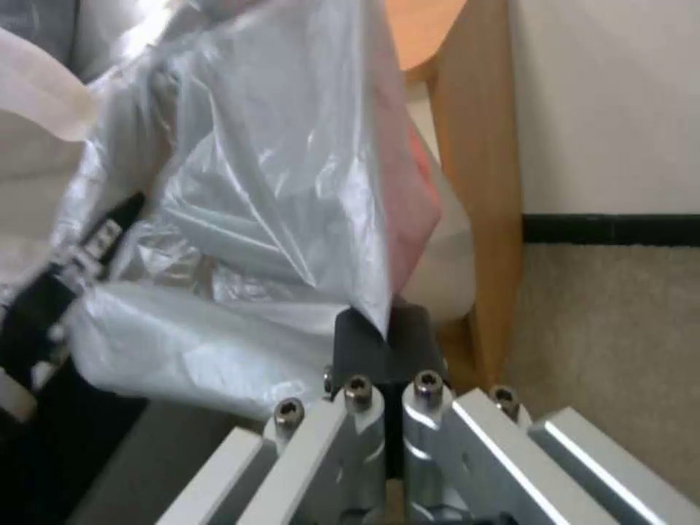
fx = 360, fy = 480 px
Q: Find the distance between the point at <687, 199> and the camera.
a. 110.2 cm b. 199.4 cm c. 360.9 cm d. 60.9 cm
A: d
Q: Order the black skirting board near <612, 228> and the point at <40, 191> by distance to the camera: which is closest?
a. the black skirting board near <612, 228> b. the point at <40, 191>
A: b
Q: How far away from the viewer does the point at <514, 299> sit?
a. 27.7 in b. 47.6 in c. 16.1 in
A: a
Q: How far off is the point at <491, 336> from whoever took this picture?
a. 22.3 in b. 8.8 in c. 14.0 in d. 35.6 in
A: a
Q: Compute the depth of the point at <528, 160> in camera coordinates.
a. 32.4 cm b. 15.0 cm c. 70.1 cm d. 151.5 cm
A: c
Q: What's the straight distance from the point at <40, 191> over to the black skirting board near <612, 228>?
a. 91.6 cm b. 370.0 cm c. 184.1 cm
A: a
